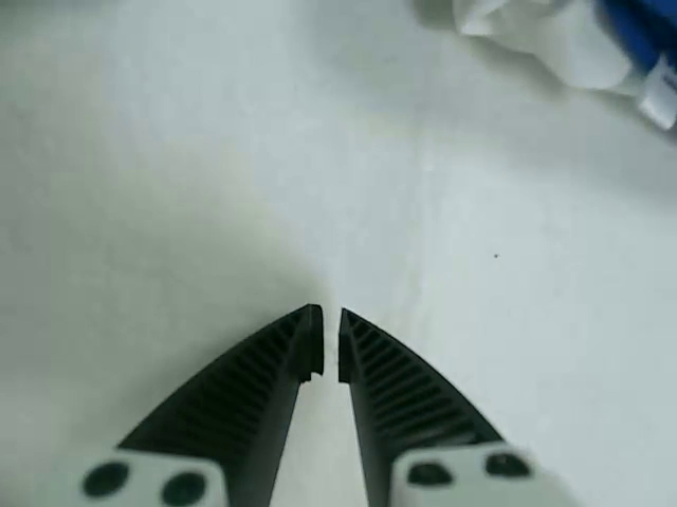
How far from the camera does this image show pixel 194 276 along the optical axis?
0.455 ft

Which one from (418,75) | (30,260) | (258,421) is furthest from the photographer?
(418,75)

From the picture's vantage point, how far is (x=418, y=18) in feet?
0.496

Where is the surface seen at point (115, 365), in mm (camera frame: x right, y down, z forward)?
(-66, 32, 135)

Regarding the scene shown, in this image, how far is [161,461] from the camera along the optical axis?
0.074 meters

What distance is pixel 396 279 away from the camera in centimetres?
15.7

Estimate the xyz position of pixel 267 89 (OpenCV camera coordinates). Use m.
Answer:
(-0.024, -0.049, 0.141)

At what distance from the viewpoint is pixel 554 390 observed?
177mm

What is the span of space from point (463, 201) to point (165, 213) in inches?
3.73

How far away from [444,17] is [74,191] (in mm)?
123

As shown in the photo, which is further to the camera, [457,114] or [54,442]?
[457,114]

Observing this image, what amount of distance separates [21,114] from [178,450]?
0.327ft

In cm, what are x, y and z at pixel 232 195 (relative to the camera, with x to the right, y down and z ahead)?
(-3.4, -1.7, 14.0)

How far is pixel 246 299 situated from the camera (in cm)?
14.4

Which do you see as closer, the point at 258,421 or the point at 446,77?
the point at 258,421

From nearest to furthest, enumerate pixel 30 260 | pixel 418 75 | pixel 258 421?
1. pixel 258 421
2. pixel 30 260
3. pixel 418 75

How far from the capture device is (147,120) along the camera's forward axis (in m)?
0.133

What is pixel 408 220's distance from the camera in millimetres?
156

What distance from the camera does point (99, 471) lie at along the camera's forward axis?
0.073 meters

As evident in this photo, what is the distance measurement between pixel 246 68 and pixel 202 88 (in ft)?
0.046

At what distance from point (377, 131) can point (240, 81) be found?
0.043m

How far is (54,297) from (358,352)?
0.085 meters
